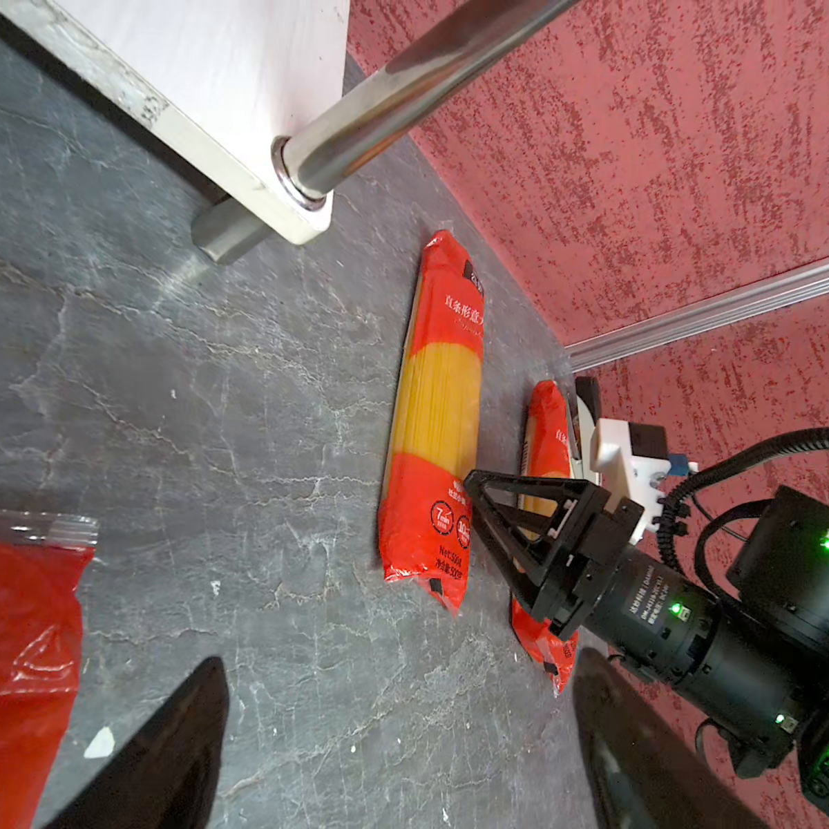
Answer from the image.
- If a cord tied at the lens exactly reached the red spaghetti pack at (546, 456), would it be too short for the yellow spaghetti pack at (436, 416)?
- no
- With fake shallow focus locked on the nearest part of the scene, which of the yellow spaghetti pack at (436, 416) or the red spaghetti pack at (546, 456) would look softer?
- the red spaghetti pack
